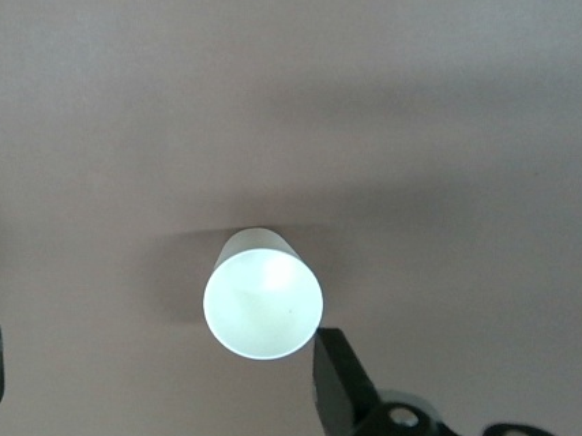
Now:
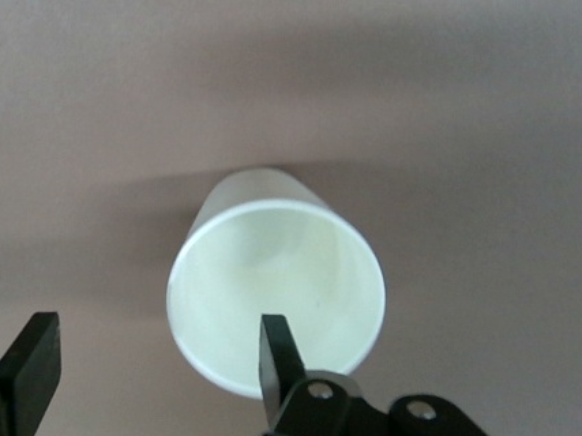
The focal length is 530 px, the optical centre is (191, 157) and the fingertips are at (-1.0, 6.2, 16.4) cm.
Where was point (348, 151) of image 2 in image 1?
[313, 218]
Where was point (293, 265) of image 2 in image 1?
[279, 288]
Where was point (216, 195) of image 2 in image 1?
[230, 243]
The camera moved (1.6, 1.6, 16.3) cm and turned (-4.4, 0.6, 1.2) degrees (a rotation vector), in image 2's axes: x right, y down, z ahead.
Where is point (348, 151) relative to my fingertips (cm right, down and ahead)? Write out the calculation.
Match in image 1: (313, 218)
Lens distortion: small
Without the rotation = (313, 218) rotated by (4.4, -0.6, -1.2) degrees = (307, 174)
Disparity in x = 307 − 348 = -41 px
Pixels from centre = 307 − 191 = 116 px
Depth = (focal length × move right − pixels from centre × move ahead) / disparity = (530 × 1.6 − 116 × 16.3) / (-41) = (848 − 1890.8) / (-41) = -1042.8 / (-41) = 25.4 cm
Right of the camera = (x − centre x) × depth / focal length = (348 − 191) × 25.4 / 530 = 7.5 cm
Down from the camera = (y − centre y) × depth / focal length = (151 − 157) × 25.4 / 530 = -0.3 cm
Offset = (right, down, depth) − fingertips = (7.5, -0.3, 25.4) − (-1.0, 6.2, 16.4) = (8.5, -6.5, 9.0) cm
Between the fingers? no
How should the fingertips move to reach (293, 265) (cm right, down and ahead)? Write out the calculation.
Match in image 1: (279, 288)
Lens distortion: small
Without the rotation = (279, 288) rotated by (4.4, -0.6, -1.2) degrees = (274, 244)
Disparity in y = 244 − 265 = -21 px
Pixels from centre = 244 − 157 = 87 px
Depth = (focal length × move down − pixels from centre × move ahead) / disparity = (530 × 1.6 − 87 × 16.3) / (-21) = (848 − 1418.1) / (-21) = -570.1 / (-21) = 27.1 cm
Right of the camera = (x − centre x) × depth / focal length = (293 − 191) × 27.1 / 530 = 5.2 cm
Down from the camera = (y − centre y) × depth / focal length = (265 − 157) × 27.1 / 530 = 5.5 cm
Offset = (right, down, depth) − fingertips = (5.2, 5.5, 27.1) − (-1.0, 6.2, 16.4) = (6.2, -0.7, 10.7) cm
Between the fingers? no
